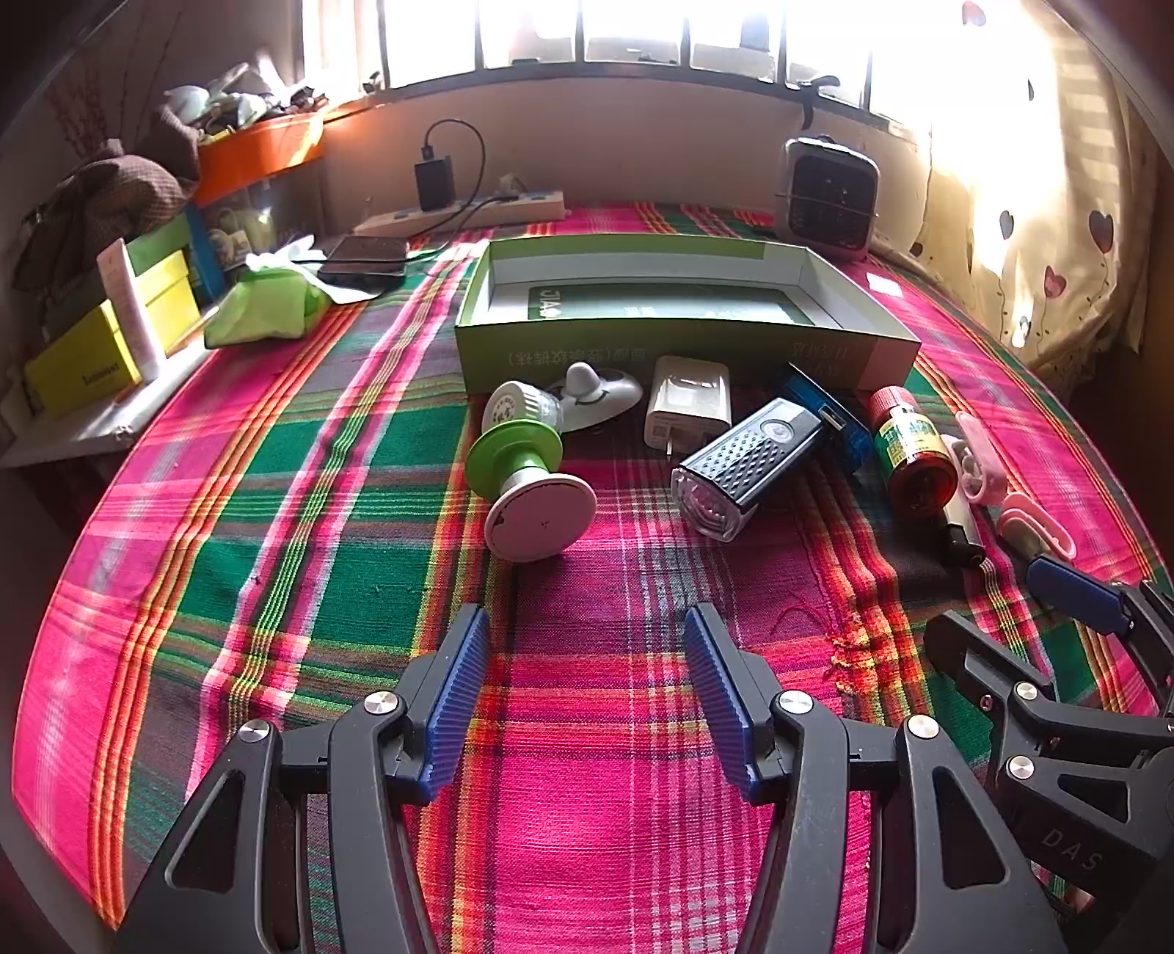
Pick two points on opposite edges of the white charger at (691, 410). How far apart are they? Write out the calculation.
Actual size ≈ 3.2 cm
Edges: (648, 403), (731, 417)
Size in pixels = √((731 − 648)² + (417 − 403)²) = 84 px
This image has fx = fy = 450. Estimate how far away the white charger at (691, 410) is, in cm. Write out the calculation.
Distance = focal length × actual size / size in pixels = 450 × 3.2 / 84 = 17.1 cm
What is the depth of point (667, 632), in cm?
12.4
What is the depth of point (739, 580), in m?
0.135
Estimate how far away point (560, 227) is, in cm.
42.1
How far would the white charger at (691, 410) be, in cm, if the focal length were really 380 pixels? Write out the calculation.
Distance = focal length × actual size / size in pixels = 380 × 3.2 / 84 = 14.5 cm
